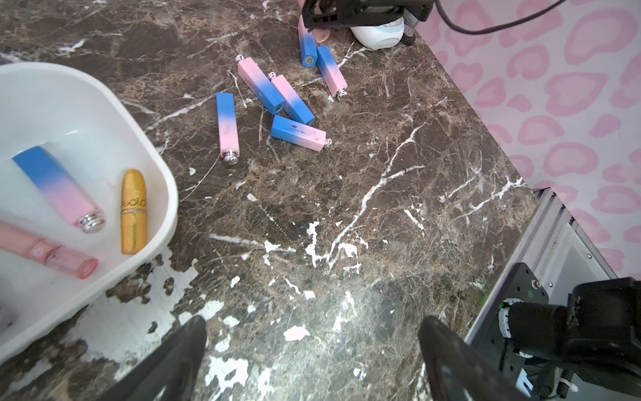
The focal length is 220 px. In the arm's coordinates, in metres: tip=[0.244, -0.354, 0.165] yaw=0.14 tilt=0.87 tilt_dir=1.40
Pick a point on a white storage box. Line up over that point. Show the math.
White storage box: pixel (61, 112)
Spot straight below the gripper: (263, 301)
Gap right in the picture ≈ -0.188 m
Gap up in the picture ≈ 0.148 m
Picture right, in the arm's axes = (cos(yaw), sin(yaw)) = (cos(0.14), sin(0.14)) = (0.990, 0.140)
Picture up, in the arm's axes = (-sin(yaw), cos(yaw)) = (-0.140, 0.990)
Move = gap right × picture right + gap up × picture up = -0.188 × (0.990, 0.140) + 0.148 × (-0.140, 0.990) = (-0.207, 0.120) m
Goal = tip + move = (0.244, -0.354) + (-0.207, 0.120) = (0.037, -0.234) m
Distance to move = √((-0.207)² + 0.120²) = 0.239 m
Lined up before moving (within 0.02 m)? 0.239 ≥ 0.02, so no
